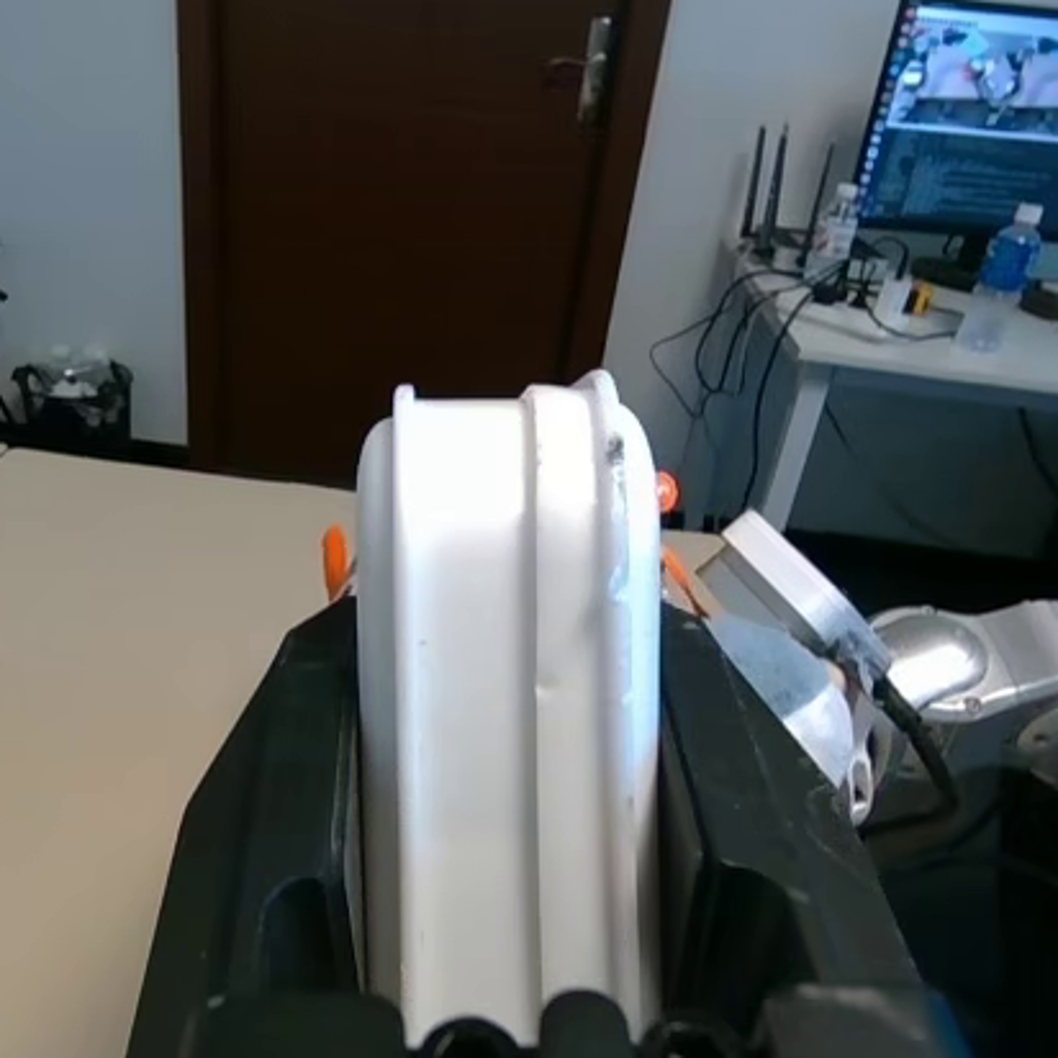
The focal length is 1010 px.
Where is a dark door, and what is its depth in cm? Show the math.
Location: (386, 204)
Opposite edges: (186, 227), (625, 227)
Size in pixels = 625 - 186 = 439 px
True size ≈ 96.9 cm
Depth = focal length × true size / size in pixels = 1010 × 96.9 / 439 = 222.9 cm
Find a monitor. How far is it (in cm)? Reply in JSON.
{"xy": [1031, 129], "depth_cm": 181.2}
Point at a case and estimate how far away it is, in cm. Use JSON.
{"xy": [514, 745], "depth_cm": 9.4}
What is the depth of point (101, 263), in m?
2.299
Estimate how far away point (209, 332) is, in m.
2.360
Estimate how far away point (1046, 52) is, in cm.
174.9
